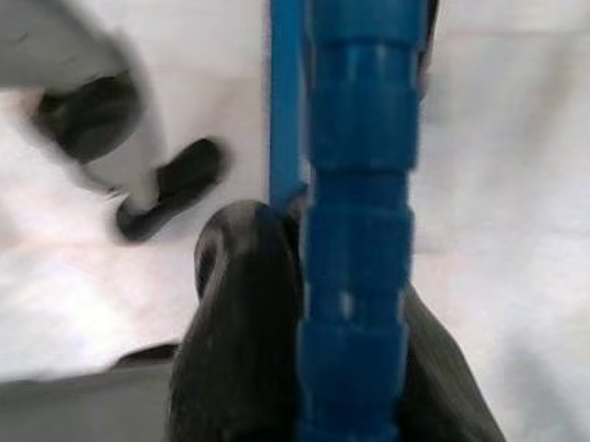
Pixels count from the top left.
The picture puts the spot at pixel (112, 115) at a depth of three hundred eighty-nine millimetres.
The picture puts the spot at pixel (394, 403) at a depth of sixty-two millimetres.
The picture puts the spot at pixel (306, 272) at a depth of sixty-four millimetres.
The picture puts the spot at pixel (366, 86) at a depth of sixty-four millimetres.
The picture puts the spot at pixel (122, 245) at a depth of seven hundred twenty-three millimetres.
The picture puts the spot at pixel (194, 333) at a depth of sixty-eight millimetres.
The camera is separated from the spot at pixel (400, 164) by sixty-four millimetres.
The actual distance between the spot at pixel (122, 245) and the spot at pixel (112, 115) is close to three hundred sixty-four millimetres.
